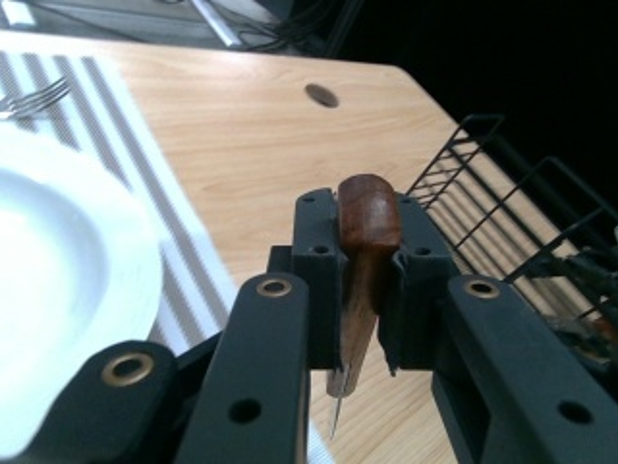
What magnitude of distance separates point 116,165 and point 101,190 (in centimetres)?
6.7

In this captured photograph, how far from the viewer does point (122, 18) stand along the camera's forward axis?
1.636m

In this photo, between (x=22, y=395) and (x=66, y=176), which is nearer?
(x=22, y=395)

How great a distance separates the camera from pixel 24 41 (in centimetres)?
37.5

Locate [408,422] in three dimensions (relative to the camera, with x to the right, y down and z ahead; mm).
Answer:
(69, 132, 286)

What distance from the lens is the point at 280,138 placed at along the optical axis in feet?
1.440

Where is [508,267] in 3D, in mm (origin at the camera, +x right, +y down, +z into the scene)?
(227, 40, 465)

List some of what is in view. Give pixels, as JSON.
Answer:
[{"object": "wooden-handled knife", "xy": [362, 252]}]

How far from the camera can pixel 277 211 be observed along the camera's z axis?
1.210 ft

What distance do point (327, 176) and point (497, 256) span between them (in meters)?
0.217

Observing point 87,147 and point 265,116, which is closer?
point 87,147

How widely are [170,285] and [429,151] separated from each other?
1.320 feet

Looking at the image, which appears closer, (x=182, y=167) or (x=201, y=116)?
(x=182, y=167)

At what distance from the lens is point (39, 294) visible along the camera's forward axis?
0.790 feet

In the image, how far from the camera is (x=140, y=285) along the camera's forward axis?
23.9cm

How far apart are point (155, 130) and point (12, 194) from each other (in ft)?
0.452

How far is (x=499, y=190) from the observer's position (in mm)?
570

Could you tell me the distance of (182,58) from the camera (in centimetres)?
45.9
